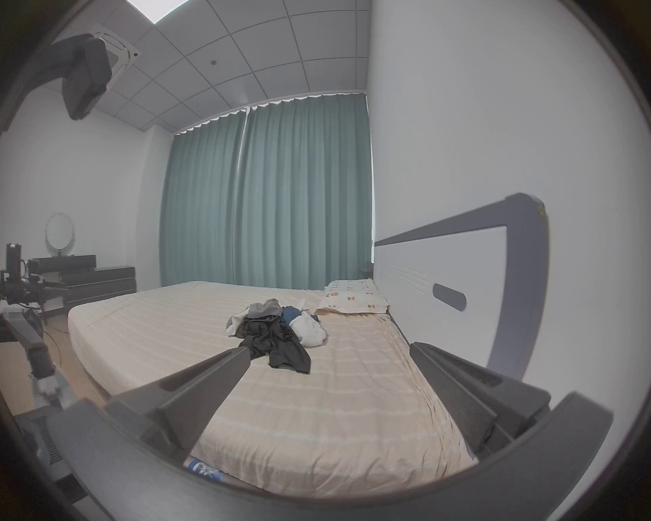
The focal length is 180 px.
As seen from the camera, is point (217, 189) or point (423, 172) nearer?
point (423, 172)

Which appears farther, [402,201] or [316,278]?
[316,278]

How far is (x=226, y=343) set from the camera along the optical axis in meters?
0.616

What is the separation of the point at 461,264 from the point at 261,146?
8.222ft

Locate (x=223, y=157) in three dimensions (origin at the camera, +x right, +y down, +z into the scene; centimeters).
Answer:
(-144.1, -146.7, 205.7)

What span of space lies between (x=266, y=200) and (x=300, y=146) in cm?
80.8

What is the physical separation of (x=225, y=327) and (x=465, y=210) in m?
1.005

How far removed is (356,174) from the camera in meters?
1.876

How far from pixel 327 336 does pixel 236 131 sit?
9.371 feet

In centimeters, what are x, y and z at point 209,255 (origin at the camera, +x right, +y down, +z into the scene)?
(-159.7, -7.6, 217.2)

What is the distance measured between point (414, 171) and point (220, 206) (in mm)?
2348

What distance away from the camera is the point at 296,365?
50.5cm

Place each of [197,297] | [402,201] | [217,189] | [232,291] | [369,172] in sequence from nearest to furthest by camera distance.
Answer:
[402,201] < [197,297] < [232,291] < [369,172] < [217,189]

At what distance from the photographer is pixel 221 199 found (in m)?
2.096

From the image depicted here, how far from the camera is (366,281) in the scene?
4.895ft

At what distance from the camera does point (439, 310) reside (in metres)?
0.400

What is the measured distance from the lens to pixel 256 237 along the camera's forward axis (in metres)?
2.071

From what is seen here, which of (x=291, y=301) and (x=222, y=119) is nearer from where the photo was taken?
(x=291, y=301)

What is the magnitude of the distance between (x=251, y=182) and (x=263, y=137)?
668 mm

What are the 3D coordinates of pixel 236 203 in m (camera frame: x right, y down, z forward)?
(-1.148, -0.746, 2.068)

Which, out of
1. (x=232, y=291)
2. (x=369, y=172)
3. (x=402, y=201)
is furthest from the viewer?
(x=369, y=172)

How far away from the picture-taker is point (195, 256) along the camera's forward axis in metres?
2.211

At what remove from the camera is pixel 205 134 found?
208.3cm
